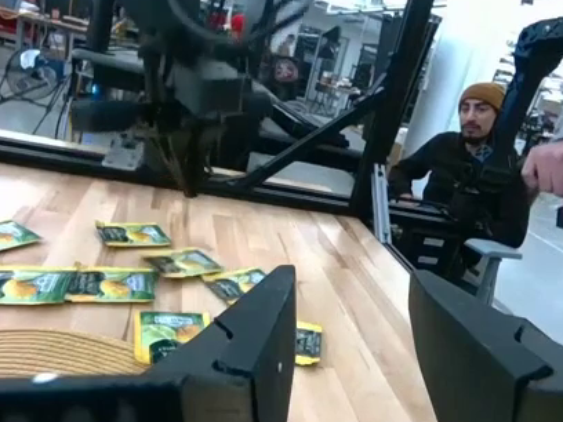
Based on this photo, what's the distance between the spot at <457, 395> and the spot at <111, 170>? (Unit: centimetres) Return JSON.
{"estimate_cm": 71.5}
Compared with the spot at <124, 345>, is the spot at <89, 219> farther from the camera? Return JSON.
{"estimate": true}
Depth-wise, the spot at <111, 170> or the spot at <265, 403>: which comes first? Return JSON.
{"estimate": "spot at <265, 403>"}
